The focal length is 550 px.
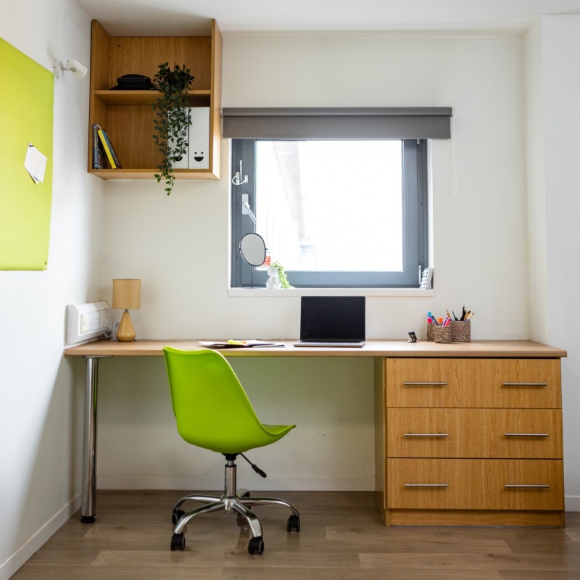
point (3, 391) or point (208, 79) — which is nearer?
point (3, 391)

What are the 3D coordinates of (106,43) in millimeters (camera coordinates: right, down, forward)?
(-992, -1328, 2971)

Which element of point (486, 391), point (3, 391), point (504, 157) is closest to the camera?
point (3, 391)

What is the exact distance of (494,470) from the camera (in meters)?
2.41

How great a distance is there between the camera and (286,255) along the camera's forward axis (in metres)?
3.23

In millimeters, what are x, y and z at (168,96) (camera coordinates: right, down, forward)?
(-612, -974, 2775)

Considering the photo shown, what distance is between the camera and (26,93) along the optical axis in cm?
212

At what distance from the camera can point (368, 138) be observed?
2.97 m

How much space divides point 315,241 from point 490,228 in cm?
97

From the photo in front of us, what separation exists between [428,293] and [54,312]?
6.10 ft

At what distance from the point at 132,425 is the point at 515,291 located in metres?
2.18

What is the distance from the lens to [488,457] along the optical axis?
2416 millimetres

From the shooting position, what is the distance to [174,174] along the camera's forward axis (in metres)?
2.82

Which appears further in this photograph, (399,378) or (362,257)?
(362,257)

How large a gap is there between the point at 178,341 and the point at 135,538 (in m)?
0.97

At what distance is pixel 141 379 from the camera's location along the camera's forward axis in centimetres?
298

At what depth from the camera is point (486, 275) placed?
2.95 metres

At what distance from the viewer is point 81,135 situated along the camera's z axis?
2.71m

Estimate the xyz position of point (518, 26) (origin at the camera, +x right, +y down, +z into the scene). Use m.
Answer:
(1.19, -1.38, 2.87)

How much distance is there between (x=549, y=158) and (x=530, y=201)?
26 cm

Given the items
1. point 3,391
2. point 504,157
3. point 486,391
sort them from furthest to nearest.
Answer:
1. point 504,157
2. point 486,391
3. point 3,391

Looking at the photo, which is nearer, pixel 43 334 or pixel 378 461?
pixel 43 334

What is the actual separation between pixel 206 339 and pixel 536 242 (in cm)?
180
